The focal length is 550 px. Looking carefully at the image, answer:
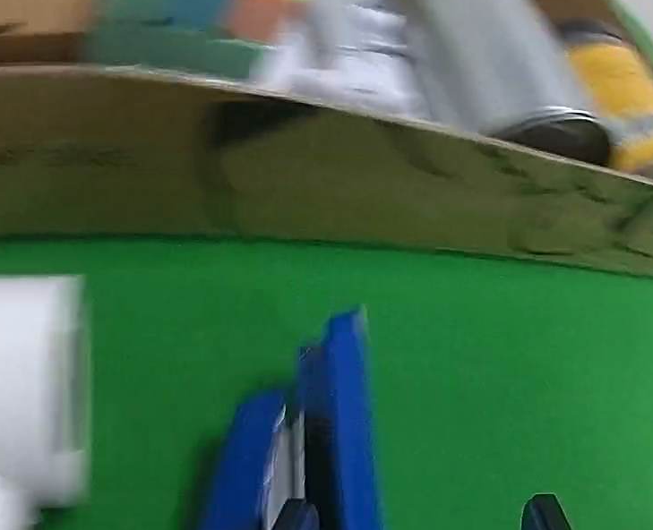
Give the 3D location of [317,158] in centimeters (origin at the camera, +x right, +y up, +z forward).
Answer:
(-0.3, 3.3, 16.6)

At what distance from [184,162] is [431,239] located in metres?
0.105

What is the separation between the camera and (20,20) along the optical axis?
5.17 inches

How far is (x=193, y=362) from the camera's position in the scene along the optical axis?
6.44 inches

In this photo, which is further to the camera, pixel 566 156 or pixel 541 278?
pixel 541 278

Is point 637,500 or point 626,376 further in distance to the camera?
point 626,376

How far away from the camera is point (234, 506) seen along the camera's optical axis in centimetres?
11.7

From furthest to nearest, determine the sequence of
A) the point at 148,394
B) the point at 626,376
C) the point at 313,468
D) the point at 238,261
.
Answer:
the point at 626,376
the point at 238,261
the point at 148,394
the point at 313,468

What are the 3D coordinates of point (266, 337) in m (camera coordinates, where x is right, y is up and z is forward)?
(-0.020, -0.023, 0.178)

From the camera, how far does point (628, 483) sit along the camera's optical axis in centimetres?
20.0

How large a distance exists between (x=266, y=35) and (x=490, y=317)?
5.67 inches

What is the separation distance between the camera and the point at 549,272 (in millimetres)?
254

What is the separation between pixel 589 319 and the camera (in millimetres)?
248

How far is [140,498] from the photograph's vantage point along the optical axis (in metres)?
0.135

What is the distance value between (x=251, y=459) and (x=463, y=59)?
154 mm

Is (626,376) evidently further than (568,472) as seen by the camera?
Yes

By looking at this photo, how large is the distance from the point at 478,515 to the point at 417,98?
152 millimetres

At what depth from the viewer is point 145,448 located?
0.471ft

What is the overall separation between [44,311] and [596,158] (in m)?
0.194

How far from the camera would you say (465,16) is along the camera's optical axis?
0.659ft

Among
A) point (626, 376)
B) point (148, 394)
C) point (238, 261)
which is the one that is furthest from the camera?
point (626, 376)

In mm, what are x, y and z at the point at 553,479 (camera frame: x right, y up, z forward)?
(86, -81, 186)

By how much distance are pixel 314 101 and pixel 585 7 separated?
381 mm
